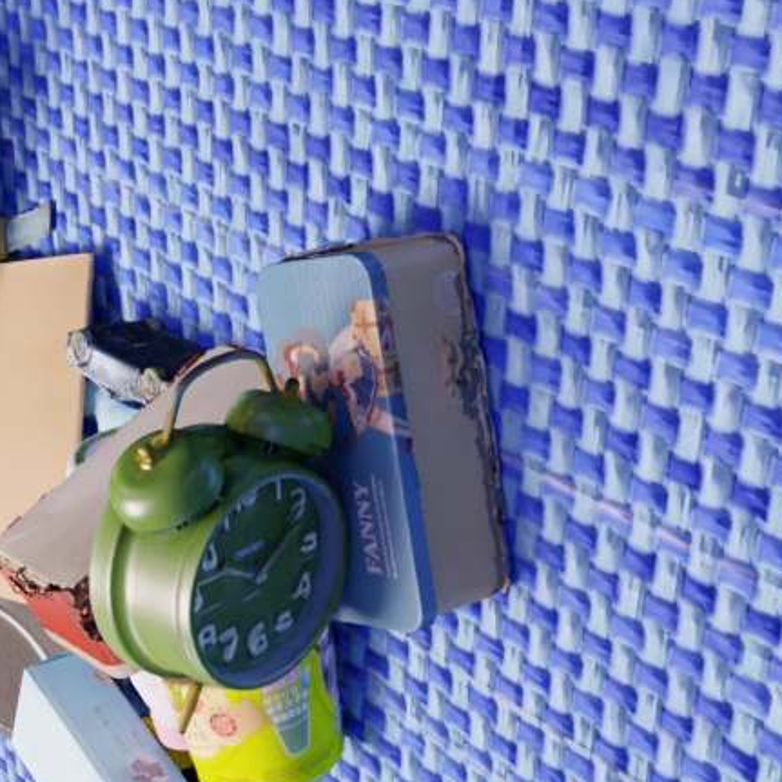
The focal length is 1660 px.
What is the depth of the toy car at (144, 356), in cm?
91.2
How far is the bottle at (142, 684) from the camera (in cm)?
95.0
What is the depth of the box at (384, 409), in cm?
75.0
